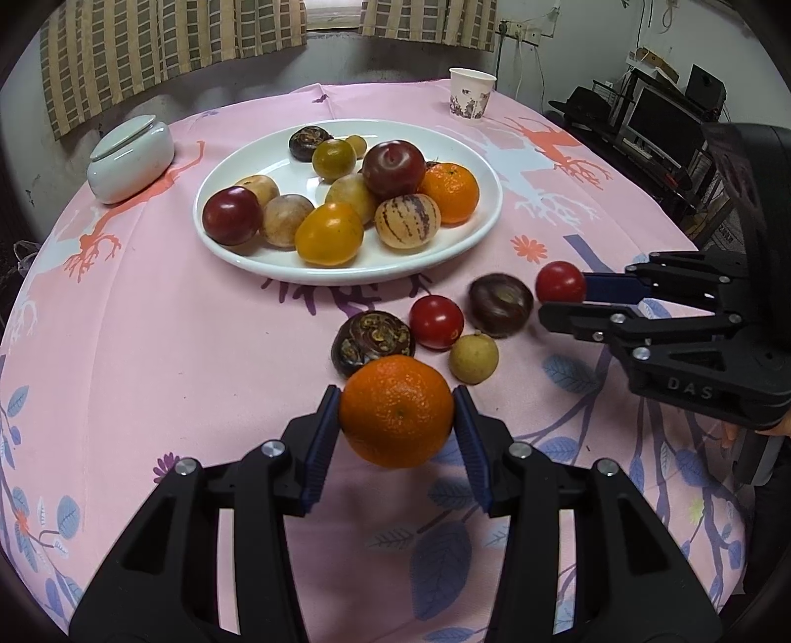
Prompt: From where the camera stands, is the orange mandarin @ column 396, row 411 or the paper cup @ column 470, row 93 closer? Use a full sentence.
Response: Weighing the orange mandarin @ column 396, row 411 against the paper cup @ column 470, row 93 for camera distance, the nearer is the orange mandarin.

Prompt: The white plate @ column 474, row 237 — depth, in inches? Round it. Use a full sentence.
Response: The camera is separated from the white plate @ column 474, row 237 by 7 in.

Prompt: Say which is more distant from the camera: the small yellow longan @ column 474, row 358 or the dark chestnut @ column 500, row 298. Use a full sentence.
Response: Ranking the small yellow longan @ column 474, row 358 and the dark chestnut @ column 500, row 298 by depth, the farther comes out as the dark chestnut.

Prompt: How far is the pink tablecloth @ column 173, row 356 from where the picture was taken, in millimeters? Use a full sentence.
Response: The pink tablecloth @ column 173, row 356 is at a depth of 152 mm.

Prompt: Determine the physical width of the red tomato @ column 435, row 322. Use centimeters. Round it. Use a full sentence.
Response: The true width of the red tomato @ column 435, row 322 is 3 cm.

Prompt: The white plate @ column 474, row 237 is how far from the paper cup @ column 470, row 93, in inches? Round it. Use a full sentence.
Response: Measured in 3D, the distance from the paper cup @ column 470, row 93 to the white plate @ column 474, row 237 is 13 in.

